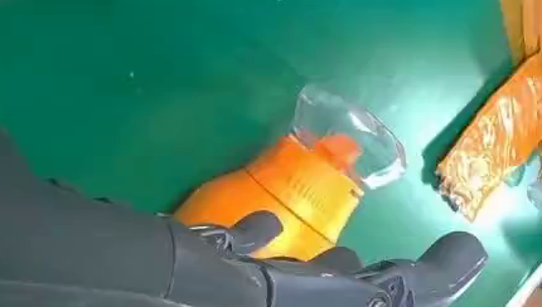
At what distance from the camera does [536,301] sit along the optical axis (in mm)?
846

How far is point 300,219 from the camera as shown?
23.5 centimetres

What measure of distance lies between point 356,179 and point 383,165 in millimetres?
15

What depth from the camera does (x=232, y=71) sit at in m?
0.248

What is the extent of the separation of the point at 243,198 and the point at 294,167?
0.025m

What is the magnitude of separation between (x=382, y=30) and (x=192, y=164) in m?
0.123

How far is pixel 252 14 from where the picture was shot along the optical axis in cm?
23.6

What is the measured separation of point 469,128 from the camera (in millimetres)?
396

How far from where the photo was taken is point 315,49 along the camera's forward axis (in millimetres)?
270

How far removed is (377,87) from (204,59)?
122mm

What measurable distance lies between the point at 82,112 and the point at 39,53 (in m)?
0.030

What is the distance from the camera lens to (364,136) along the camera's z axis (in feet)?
0.791

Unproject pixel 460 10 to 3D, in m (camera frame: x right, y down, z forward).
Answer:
(0.118, -0.089, 0.321)

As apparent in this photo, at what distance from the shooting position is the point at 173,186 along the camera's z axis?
26.6 centimetres

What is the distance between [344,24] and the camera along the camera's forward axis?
27.2 cm

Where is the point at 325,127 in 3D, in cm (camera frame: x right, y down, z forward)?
(2.5, -1.2, 24.0)

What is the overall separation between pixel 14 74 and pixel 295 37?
119 millimetres

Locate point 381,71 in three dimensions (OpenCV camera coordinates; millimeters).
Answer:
(64, -48, 310)
